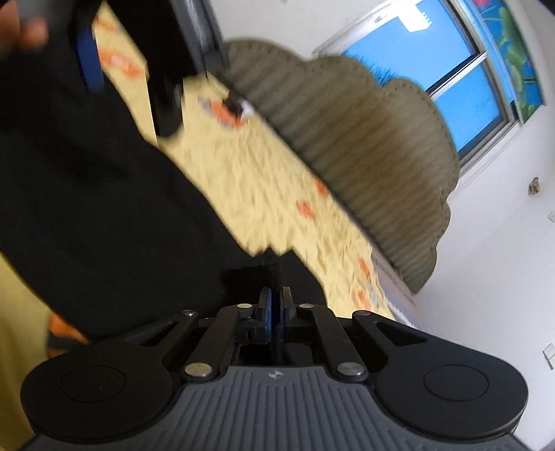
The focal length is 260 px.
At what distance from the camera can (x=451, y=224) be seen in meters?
1.516

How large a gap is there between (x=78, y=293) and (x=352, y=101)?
127.5cm

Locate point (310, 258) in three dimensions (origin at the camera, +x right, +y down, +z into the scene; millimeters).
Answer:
(47, 37, 365)

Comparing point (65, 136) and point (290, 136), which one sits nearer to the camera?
point (65, 136)

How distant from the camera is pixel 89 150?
14.9cm

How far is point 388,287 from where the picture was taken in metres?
1.032

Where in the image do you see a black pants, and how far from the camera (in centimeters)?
(104,208), 13.8 centimeters

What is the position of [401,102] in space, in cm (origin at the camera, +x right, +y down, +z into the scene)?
(62.8, -66.4, 108.8)

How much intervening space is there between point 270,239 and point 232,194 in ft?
0.232

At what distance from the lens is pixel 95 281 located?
0.107 meters

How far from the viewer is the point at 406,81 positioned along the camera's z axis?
40.78 inches

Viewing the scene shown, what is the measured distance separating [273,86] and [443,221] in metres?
1.362

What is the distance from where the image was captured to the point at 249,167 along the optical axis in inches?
16.42

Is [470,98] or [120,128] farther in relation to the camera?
[470,98]

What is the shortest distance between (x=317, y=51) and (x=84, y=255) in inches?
50.36

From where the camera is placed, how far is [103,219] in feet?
0.438

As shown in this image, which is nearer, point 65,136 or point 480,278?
point 65,136

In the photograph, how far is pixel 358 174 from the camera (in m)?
1.301
